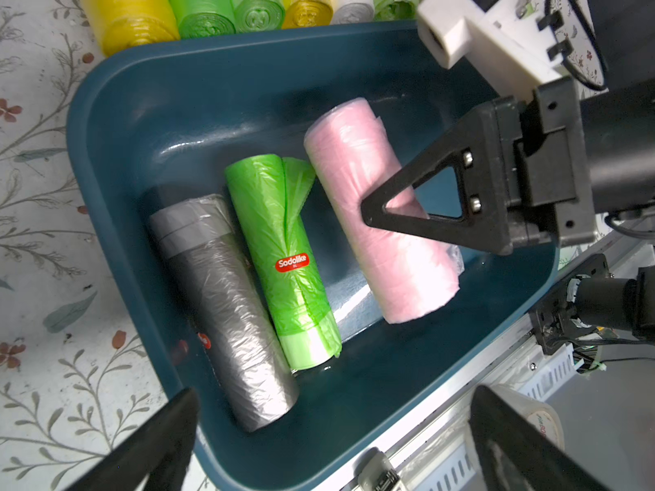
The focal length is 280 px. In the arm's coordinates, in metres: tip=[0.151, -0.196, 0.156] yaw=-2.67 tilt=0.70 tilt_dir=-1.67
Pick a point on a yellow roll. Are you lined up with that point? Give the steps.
Yellow roll: pixel (126, 23)
Where the gripper would land if it went straight down: (270, 339)
Gap right in the image: about -0.090 m
Gap up in the image: about 0.180 m
Image right, in the arm's axes = (cos(yaw), sin(yaw)) = (cos(-2.67), sin(-2.67)) = (-0.891, -0.454)
Image up, in the arm's axes = (-sin(yaw), cos(yaw)) = (0.454, -0.891)
Move = gap right * image right + gap up * image up = -0.090 * (-0.891, -0.454) + 0.180 * (0.454, -0.891) = (0.162, -0.120) m
Target = tip + move = (0.151, -0.196) + (0.162, -0.120) = (0.313, -0.316) m
Distance to move = sqrt(0.162^2 + (-0.120)^2) = 0.202 m
Lined up (within 0.02 m)? 0.202 >= 0.02, so no
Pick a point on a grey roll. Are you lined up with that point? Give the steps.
Grey roll: pixel (203, 254)
Where the gripper would land if it went straight down: (270, 339)
Gap right in the image: about -0.044 m
Gap up in the image: about 0.053 m
Image right, in the arm's axes = (cos(yaw), sin(yaw)) = (cos(-2.67), sin(-2.67)) = (-0.891, -0.454)
Image up, in the arm's axes = (-sin(yaw), cos(yaw)) = (0.454, -0.891)
Move = gap right * image right + gap up * image up = -0.044 * (-0.891, -0.454) + 0.053 * (0.454, -0.891) = (0.063, -0.027) m
Target = tip + move = (0.151, -0.196) + (0.063, -0.027) = (0.214, -0.223) m
Distance to move = sqrt(0.063^2 + (-0.027)^2) = 0.069 m
Lined up (within 0.02 m)? 0.069 >= 0.02, so no
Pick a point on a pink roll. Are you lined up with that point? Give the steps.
Pink roll: pixel (410, 266)
Where the gripper would land if it went straight down: (270, 339)
Gap right in the image: about 0.069 m
Gap up in the image: about 0.045 m
Image right, in the arm's axes = (cos(yaw), sin(yaw)) = (cos(-2.67), sin(-2.67)) = (-0.891, -0.454)
Image up, in the arm's axes = (-sin(yaw), cos(yaw)) = (0.454, -0.891)
Move = gap right * image right + gap up * image up = 0.069 * (-0.891, -0.454) + 0.045 * (0.454, -0.891) = (-0.041, -0.071) m
Target = tip + move = (0.151, -0.196) + (-0.041, -0.071) = (0.110, -0.267) m
Distance to move = sqrt((-0.041)^2 + (-0.071)^2) = 0.082 m
Lined up (within 0.02 m)? 0.082 >= 0.02, so no
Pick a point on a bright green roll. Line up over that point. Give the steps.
Bright green roll: pixel (206, 17)
Where the gripper would land if it went straight down: (270, 339)
Gap right in the image: about -0.048 m
Gap up in the image: about 0.207 m
Image right, in the arm's axes = (cos(yaw), sin(yaw)) = (cos(-2.67), sin(-2.67)) = (-0.891, -0.454)
Image up, in the arm's axes = (-sin(yaw), cos(yaw)) = (0.454, -0.891)
Move = gap right * image right + gap up * image up = -0.048 * (-0.891, -0.454) + 0.207 * (0.454, -0.891) = (0.137, -0.163) m
Target = tip + move = (0.151, -0.196) + (0.137, -0.163) = (0.288, -0.359) m
Distance to move = sqrt(0.137^2 + (-0.163)^2) = 0.213 m
Lined up to begin with (within 0.02 m)? 0.213 >= 0.02, so no
